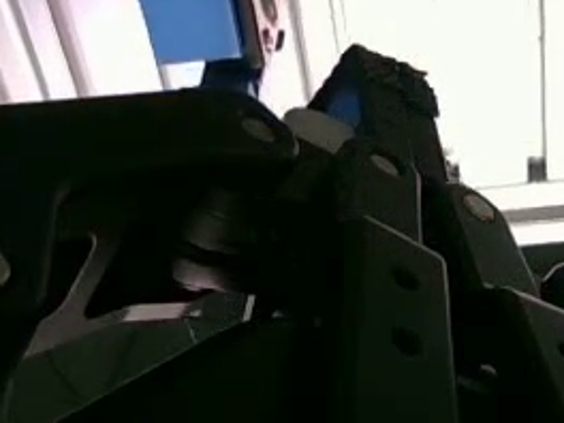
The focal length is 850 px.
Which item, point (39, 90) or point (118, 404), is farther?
point (39, 90)

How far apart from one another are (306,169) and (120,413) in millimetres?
54

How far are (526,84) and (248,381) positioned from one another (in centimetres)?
31.5

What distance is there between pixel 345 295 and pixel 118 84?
314 mm

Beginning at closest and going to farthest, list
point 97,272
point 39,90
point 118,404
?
point 118,404
point 97,272
point 39,90

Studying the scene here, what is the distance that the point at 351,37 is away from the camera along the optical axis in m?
0.36

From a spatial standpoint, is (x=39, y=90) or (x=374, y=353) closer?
(x=374, y=353)

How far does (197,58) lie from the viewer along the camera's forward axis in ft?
0.64

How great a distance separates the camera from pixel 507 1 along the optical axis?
1.134ft

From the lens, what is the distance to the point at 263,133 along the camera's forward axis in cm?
11.1

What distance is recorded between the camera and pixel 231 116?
111mm

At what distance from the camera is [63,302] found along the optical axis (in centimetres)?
9.5

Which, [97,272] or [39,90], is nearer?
[97,272]

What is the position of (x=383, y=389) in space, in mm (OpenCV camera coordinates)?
(9, 16, 76)

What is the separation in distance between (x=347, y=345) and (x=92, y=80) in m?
0.33

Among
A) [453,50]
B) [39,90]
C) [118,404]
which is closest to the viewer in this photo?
[118,404]

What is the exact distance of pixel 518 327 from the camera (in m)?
0.10

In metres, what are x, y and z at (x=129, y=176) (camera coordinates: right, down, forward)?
(-0.017, -0.004, 0.095)

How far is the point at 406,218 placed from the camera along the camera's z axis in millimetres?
112

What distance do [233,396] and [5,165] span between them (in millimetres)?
32

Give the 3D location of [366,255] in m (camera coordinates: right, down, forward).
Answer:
(0.009, 0.005, 0.094)

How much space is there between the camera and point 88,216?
95 mm
